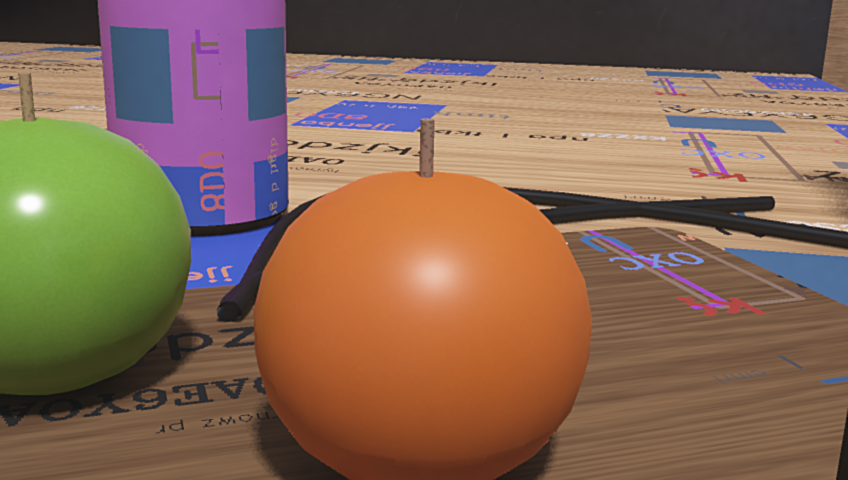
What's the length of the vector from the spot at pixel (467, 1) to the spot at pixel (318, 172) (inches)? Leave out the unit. 25.4
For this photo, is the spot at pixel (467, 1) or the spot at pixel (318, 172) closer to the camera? spot at pixel (318, 172)
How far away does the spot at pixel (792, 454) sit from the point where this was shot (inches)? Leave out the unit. 7.3
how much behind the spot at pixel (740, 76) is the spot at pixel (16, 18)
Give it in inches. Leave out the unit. 7.5
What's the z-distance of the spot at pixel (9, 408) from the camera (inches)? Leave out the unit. 7.8
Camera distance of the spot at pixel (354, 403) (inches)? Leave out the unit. 5.7
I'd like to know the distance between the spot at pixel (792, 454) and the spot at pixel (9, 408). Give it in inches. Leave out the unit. 6.5
